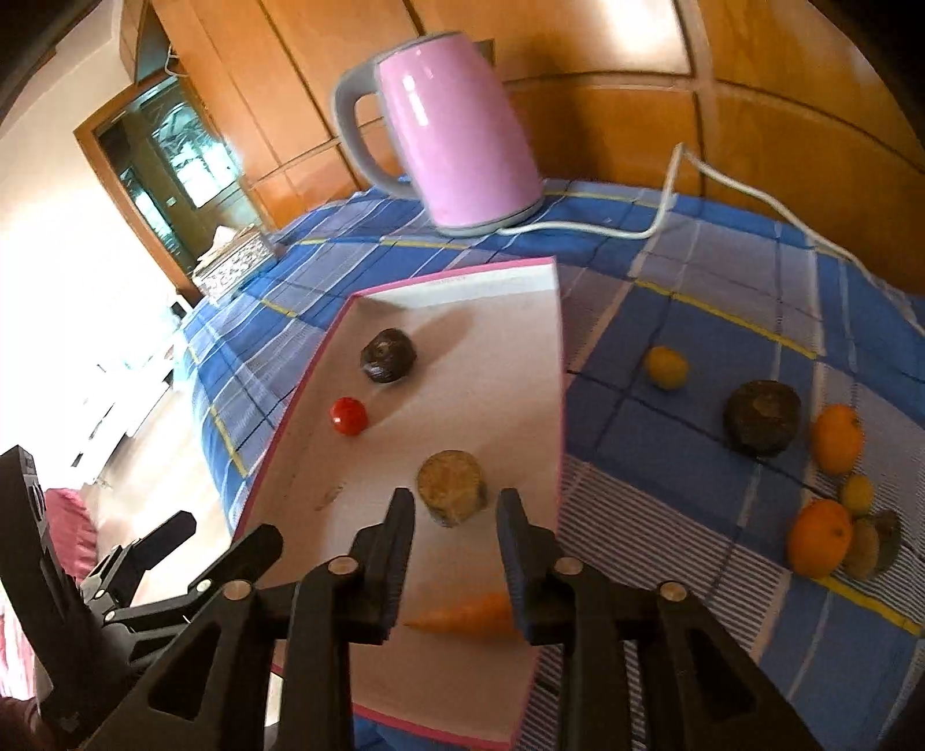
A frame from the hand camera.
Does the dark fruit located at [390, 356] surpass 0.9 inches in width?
Yes

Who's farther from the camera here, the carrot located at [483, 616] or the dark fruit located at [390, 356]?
The dark fruit

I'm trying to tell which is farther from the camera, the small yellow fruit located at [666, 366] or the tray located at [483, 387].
The tray

